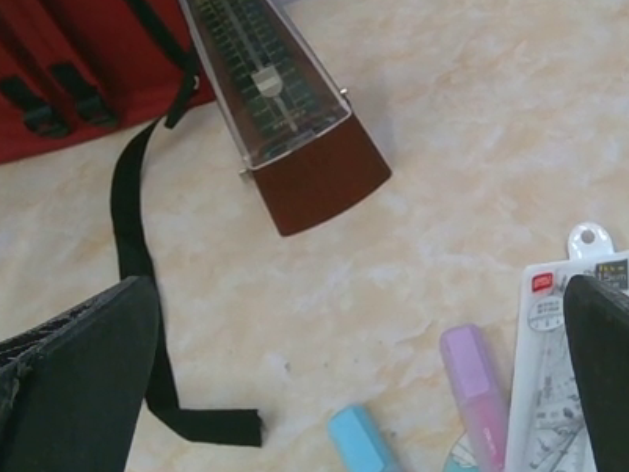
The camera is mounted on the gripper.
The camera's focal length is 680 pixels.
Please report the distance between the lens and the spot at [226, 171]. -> Looks like 56.0 cm.
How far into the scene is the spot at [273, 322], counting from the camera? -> Depth: 45.5 cm.
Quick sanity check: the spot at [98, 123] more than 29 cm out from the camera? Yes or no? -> yes
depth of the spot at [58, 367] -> Estimated at 10.7 cm.
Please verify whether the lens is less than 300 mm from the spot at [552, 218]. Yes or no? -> no
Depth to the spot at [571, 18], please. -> Approximately 52.2 cm.
